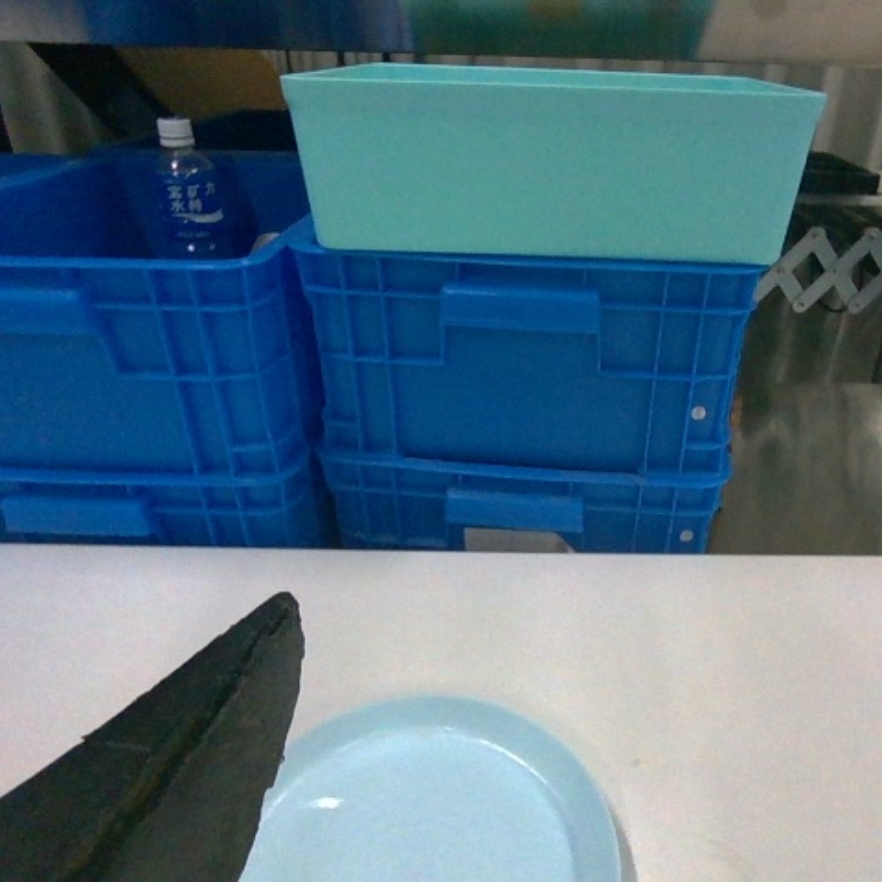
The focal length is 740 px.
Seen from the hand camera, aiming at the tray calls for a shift down.
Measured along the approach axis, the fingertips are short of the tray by 15.4 centimeters.
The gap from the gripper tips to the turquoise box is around 39.6 centimeters.
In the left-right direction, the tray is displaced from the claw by 6.5 centimeters to the left.
